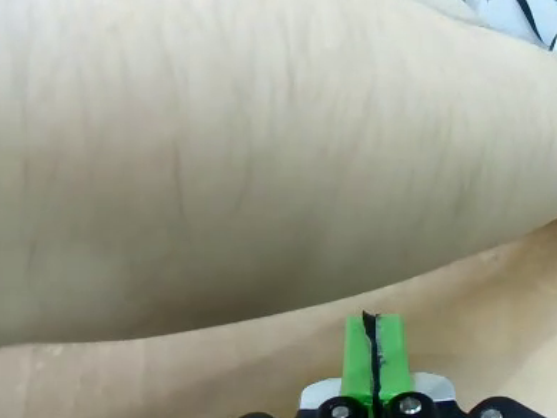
Which lies at a shorter distance from the camera: the spot at pixel (552, 298) or the spot at pixel (359, 373)? Use a full sentence. Answer: Comparing the spot at pixel (552, 298) with the spot at pixel (359, 373), the nearer to the camera is the spot at pixel (359, 373).
Distance of the spot at pixel (447, 408) from the lens in mm? Use a full sentence. Answer: The scene depth at the spot at pixel (447, 408) is 102 millimeters.
Is the spot at pixel (190, 100) nearer to the camera than the spot at pixel (14, 371), or the other way round? Use a full sentence. Answer: Between the spot at pixel (14, 371) and the spot at pixel (190, 100), the one that comes first in depth is the spot at pixel (190, 100).
